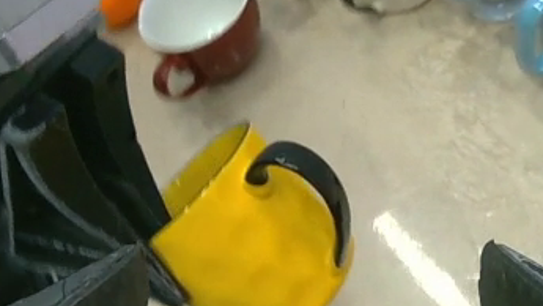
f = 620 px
**Question:** Judging by the camera view, is the yellow mug farther away than 200 mm from the gripper's fingertips, straight-line?
**Answer:** no

**Question:** Going by the picture alone, is the black handle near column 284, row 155 up or down from the yellow mug? One word.
**Answer:** up

**Question:** Quick check: is the hand left or right of the black handle in the frame?
**Answer:** right

